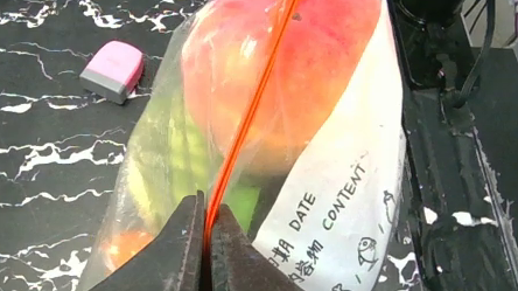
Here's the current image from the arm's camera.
**Question:** What advance is still needed to bring the fingertips level with the small pink block at [111, 75]?
**Answer:** Roughly 0.26 m ahead of the tips.

**Question:** The gripper needs to line up with the white label at [323, 233]; what side-to-side move does that take?
**Answer:** 0.04 m to the right.

**Question:** Which direction, left or right, aligns the end effector with the small pink block at [111, 75]?
**Answer:** That's left.

